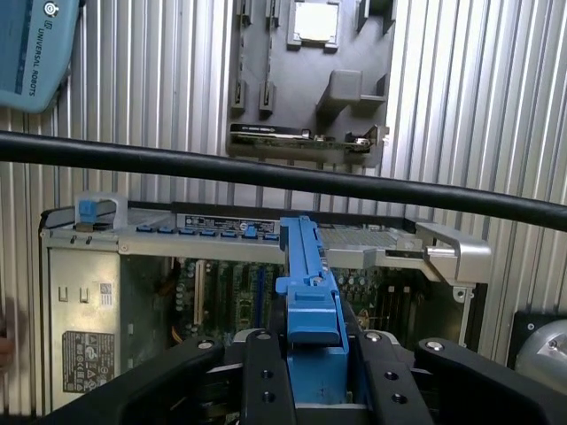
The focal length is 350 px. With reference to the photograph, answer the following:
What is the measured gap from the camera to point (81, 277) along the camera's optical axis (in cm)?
32.1

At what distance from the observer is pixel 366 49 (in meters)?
0.45

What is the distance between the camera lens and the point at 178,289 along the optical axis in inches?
18.52

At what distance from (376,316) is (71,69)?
528 mm

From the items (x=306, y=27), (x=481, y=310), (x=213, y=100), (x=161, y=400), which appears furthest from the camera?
(x=213, y=100)

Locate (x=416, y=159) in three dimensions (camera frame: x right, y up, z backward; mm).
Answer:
(183, 77, -476)

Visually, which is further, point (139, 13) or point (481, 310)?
point (139, 13)

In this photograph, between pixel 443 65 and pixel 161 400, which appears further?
pixel 443 65

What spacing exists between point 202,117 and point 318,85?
15.9cm

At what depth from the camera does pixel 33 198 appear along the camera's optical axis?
1.568ft

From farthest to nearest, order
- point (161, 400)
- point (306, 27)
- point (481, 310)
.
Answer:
point (306, 27) > point (481, 310) > point (161, 400)

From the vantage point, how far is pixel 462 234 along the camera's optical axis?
0.36 meters

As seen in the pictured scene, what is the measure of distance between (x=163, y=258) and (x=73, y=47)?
0.30 meters

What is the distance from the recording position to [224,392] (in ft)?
0.33

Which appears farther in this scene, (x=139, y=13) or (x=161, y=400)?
(x=139, y=13)

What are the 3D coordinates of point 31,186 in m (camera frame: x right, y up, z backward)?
(-0.347, 0.041, -0.476)

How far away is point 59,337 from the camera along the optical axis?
329 millimetres

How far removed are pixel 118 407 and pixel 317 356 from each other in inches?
2.30

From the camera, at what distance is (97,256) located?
31.8cm

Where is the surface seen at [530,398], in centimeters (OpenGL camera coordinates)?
(5.6, -4.2, -7.9)

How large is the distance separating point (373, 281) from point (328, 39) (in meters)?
0.32

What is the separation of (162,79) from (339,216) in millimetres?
297

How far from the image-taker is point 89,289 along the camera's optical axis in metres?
0.32
